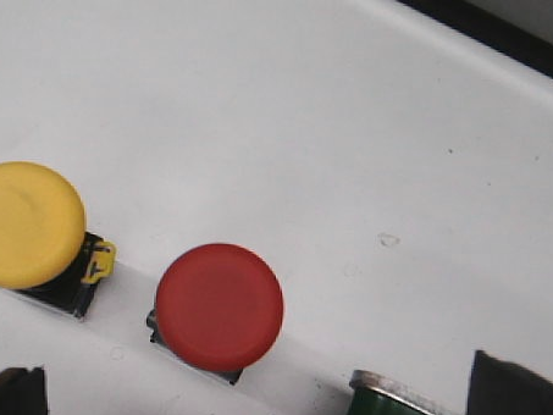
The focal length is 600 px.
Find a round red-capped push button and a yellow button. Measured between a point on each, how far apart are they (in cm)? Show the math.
Round red-capped push button: pixel (220, 299), depth ~ 17.6 cm
Yellow button: pixel (16, 220), depth ~ 17.4 cm
Gap in the image plane ~ 6.3 cm
Depth gap = 17.6 - 17.4 = 0.2 cm
Distance = sqrt(gap in the image plane**2 + depth gap**2) = sqrt(6.3**2 + 0.2**2) = 6.3 cm
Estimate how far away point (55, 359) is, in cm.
23.7
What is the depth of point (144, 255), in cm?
25.2
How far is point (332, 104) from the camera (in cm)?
28.3
